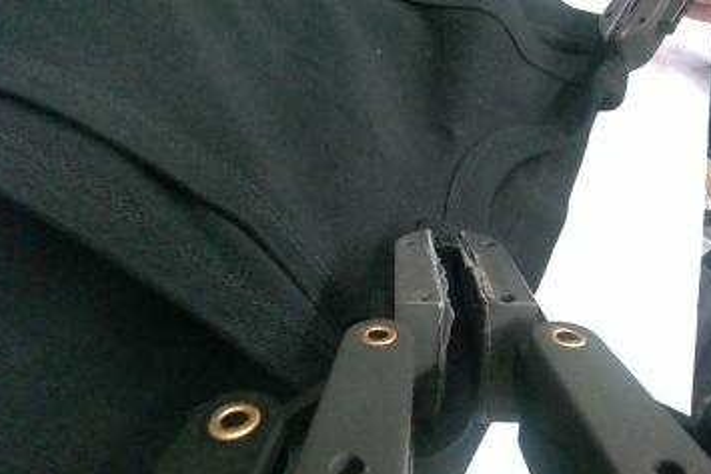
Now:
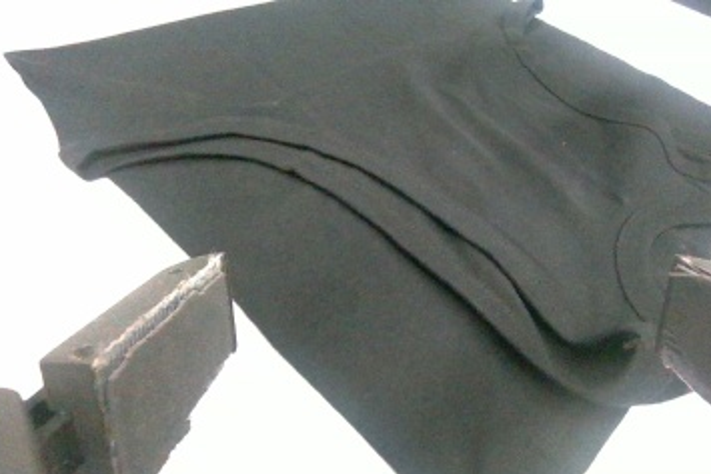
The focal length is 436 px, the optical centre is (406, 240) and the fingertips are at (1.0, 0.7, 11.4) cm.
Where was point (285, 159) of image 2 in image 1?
out of view
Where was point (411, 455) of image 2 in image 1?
out of view
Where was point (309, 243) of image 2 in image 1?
out of view
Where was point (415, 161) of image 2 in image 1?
[123, 71]
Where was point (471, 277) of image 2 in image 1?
[219, 269]
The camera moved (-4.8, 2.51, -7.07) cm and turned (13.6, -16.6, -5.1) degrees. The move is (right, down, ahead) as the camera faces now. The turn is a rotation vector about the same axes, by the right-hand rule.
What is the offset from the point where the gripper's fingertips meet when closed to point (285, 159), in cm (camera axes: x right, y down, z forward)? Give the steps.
Match in image 1: out of view, so can't triangulate
Estimated depth ≈ 22.1 cm
Right of the camera = (x - centre x) · depth / focal length = (285 - 406) · 22.1 / 436 = -6.1 cm
Down from the camera = (y - centre y) · depth / focal length = (159 - 240) · 22.1 / 436 = -4.1 cm
Offset = (right, down, depth) - fingertips = (-6.1, -4.1, 22.1) - (1.0, 0.7, 11.4) = (-7.1, -4.8, 10.7) cm
Between the fingers? no
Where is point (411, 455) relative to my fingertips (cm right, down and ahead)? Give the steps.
Match in image 1: out of view, so can't triangulate
Estimated depth ≈ 14.2 cm
Right of the camera = (x - centre x) · depth / focal length = (411 - 406) · 14.2 / 436 = 0.2 cm
Down from the camera = (y - centre y) · depth / focal length = (455 - 240) · 14.2 / 436 = 7.0 cm
Offset = (right, down, depth) - fingertips = (0.2, 7.0, 14.2) - (1.0, 0.7, 11.4) = (-0.8, 6.3, 2.8) cm
Between the fingers? no
